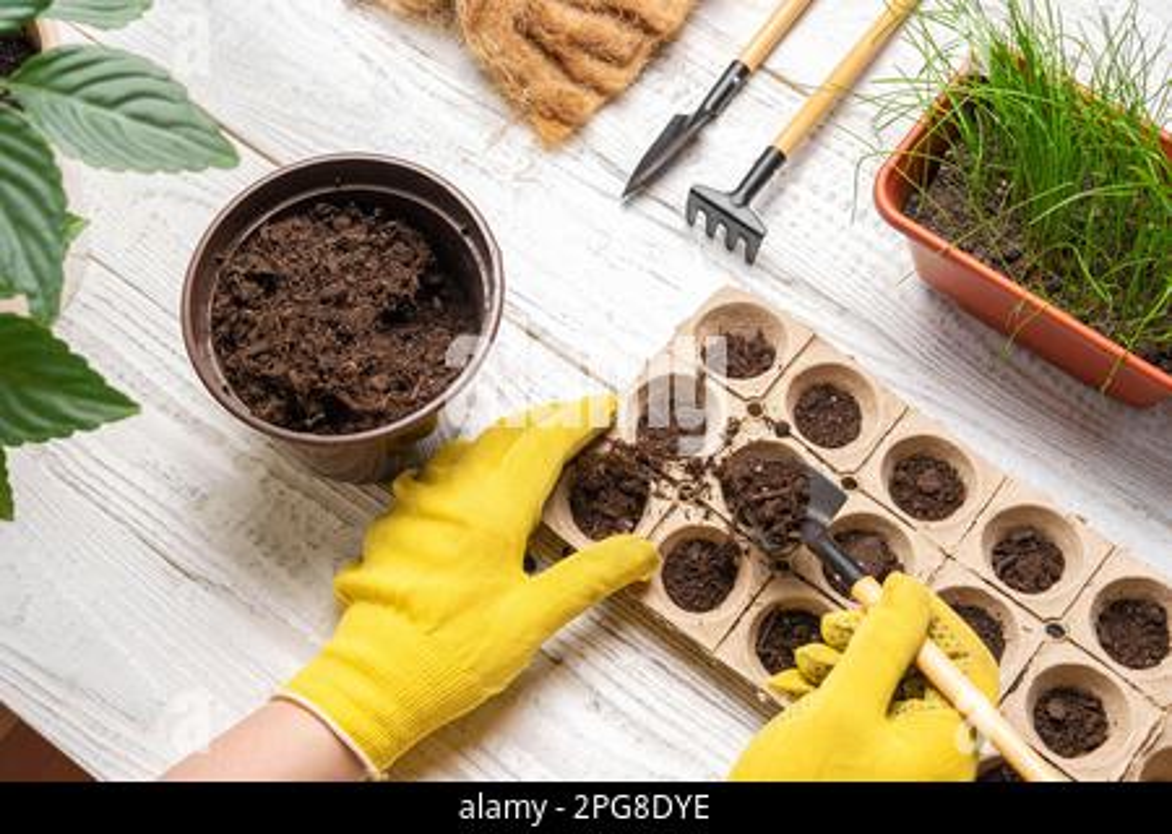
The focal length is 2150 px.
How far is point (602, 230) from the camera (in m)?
1.041
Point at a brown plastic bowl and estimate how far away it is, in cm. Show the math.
Location: (363, 188)
Opposite edges: (290, 449), (399, 160)
Span in the image = √((399 − 290)² + (449 − 160)²) = 309 px
Physical span ≈ 13.7 cm
Depth = focal length × physical span / span in the image = 2150 × 13.7 / 309 = 95.3 cm
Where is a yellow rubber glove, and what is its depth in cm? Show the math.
Location: (459, 587)
Opposite edges: (339, 733), (610, 400)
Span in the image = √((610 − 339)² + (733 − 400)²) = 429 px
Physical span ≈ 18.8 cm
Depth = focal length × physical span / span in the image = 2150 × 18.8 / 429 = 94.2 cm
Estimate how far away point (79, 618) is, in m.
0.972
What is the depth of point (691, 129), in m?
1.043
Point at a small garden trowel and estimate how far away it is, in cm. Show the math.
Location: (931, 650)
Opposite edges: (808, 467), (1037, 780)
Span in the image = √((1037 − 808)² + (780 − 467)²) = 388 px
Physical span ≈ 16.4 cm
Depth = focal length × physical span / span in the image = 2150 × 16.4 / 388 = 90.9 cm
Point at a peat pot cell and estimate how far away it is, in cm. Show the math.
Location: (1082, 715)
Opposite edges: (1027, 671), (1134, 754)
Span in the image = √((1134 − 1027)² + (754 − 671)²) = 135 px
Physical span ≈ 5.9 cm
Depth = focal length × physical span / span in the image = 2150 × 5.9 / 135 = 94.0 cm
